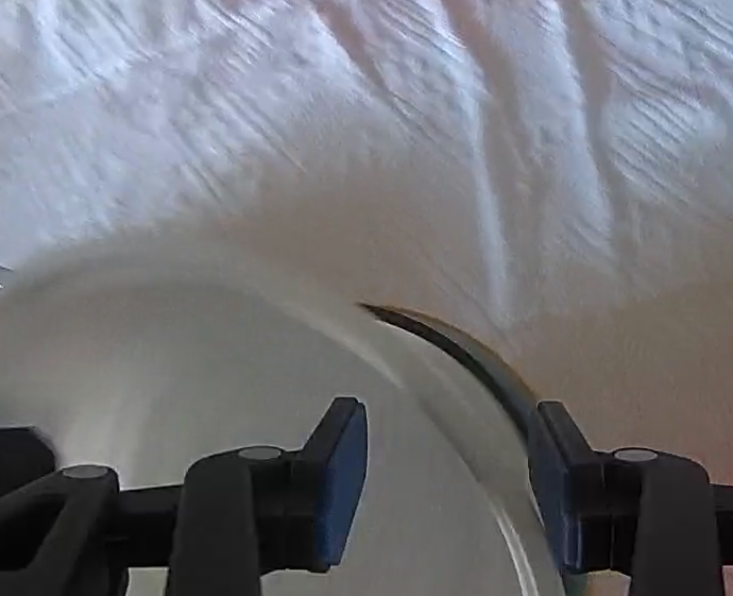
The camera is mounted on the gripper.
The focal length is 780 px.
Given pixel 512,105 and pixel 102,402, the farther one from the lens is pixel 512,105.
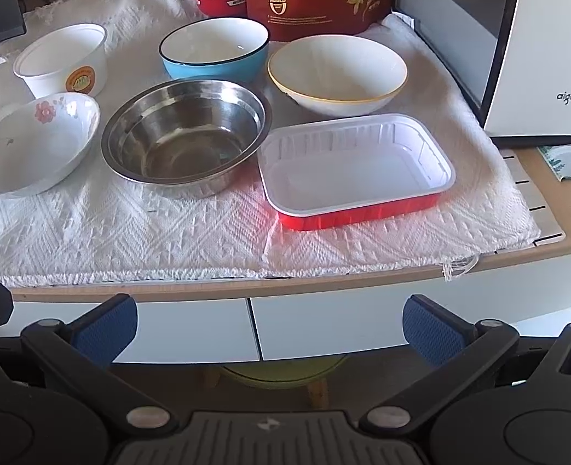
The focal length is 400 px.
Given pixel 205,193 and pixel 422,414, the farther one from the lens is pixel 205,193.
